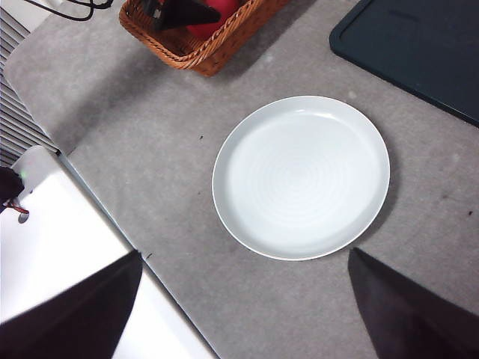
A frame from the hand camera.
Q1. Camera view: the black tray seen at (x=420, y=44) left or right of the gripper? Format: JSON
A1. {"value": "right"}

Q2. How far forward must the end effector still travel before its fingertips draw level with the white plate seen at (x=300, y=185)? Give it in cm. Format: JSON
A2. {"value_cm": 23.0}

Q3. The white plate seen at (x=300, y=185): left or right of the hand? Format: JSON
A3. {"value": "right"}

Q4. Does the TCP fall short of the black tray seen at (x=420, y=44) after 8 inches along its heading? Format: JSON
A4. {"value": true}

